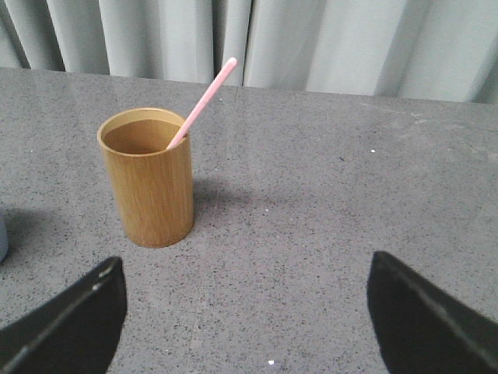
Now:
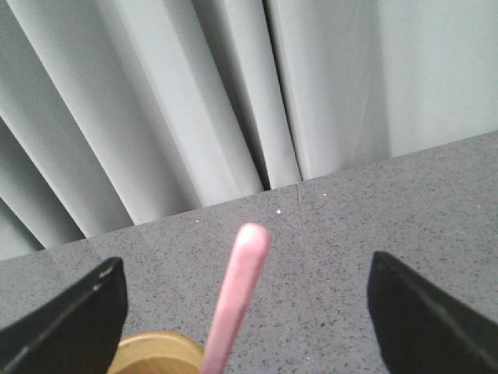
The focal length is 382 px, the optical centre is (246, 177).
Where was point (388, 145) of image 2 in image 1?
[305, 82]
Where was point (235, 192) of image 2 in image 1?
[194, 77]
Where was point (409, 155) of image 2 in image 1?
[314, 92]
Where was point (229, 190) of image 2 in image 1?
[190, 74]
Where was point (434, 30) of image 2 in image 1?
[356, 16]
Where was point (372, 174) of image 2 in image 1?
[287, 96]
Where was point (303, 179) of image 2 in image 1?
[243, 85]
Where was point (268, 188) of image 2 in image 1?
hidden
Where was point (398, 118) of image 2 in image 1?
[317, 66]
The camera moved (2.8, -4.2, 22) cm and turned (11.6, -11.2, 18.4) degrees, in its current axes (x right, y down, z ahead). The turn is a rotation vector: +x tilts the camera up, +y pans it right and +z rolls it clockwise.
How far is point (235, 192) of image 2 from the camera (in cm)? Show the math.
In image 1: (194, 77)
Lens distortion: small
With the camera's turn undone = (194, 77) rotated by (-11.6, 11.2, -18.4) degrees = (253, 165)
Shift in y = 165 − 192 = -27 px
Pixels from centre = 165 − 177 = -12 px
Depth = (focal length × move down − pixels from centre × move ahead) / shift = (382 × (-4.2) − (-12) × 22) / (-27) = (-1604.4 − (-264)) / (-27) = -1340.4 / (-27) = 49.6 cm
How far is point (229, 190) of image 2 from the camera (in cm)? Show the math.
In image 1: (190, 74)
Lens distortion: small
With the camera's turn undone = (190, 74) rotated by (-11.6, 11.2, -18.4) degrees = (248, 164)
Shift in y = 164 − 190 = -26 px
Pixels from centre = 164 − 177 = -13 px
Depth = (focal length × move down − pixels from centre × move ahead) / shift = (382 × (-4.2) − (-13) × 22) / (-26) = (-1604.4 − (-286)) / (-26) = -1318.4 / (-26) = 50.7 cm
